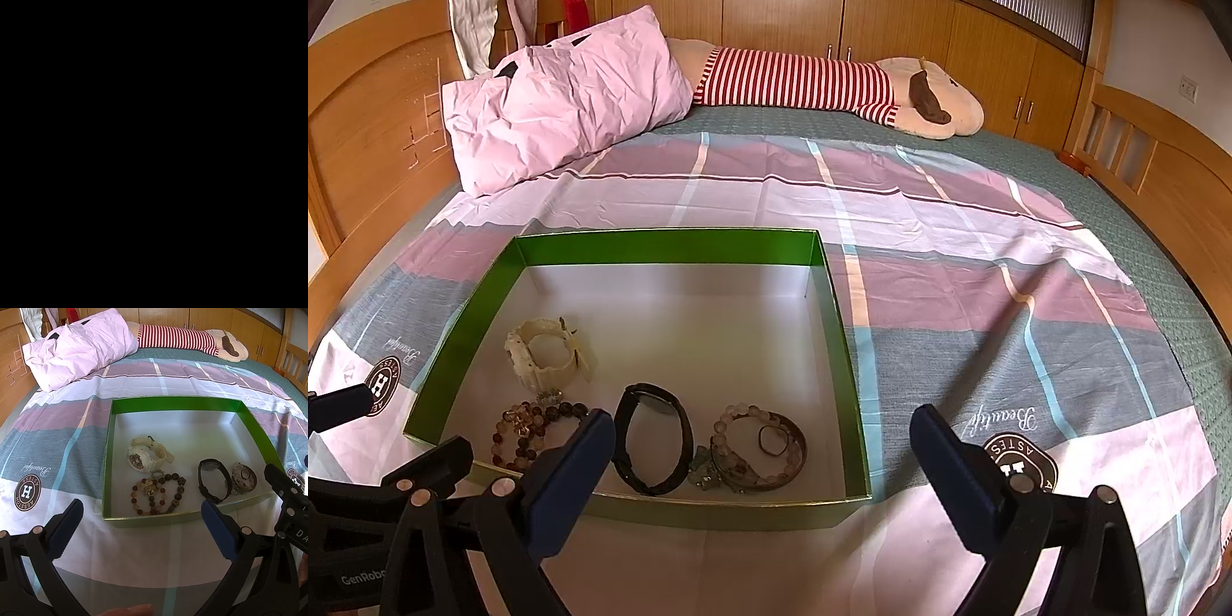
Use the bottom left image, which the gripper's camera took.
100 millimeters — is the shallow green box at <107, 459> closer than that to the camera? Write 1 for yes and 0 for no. 0
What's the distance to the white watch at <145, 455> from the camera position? 216 millimeters, roughly.
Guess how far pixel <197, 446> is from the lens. The camera is 277 millimeters from pixel <197, 446>.
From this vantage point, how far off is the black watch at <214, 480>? I'd say 237 millimeters.
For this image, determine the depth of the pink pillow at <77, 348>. Roughly 372 millimeters from the viewpoint.
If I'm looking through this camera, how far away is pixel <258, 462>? Depth: 237 millimeters.
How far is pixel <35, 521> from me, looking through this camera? 177 millimeters or so.
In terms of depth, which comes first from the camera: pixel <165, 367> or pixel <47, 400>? Should be pixel <47, 400>.
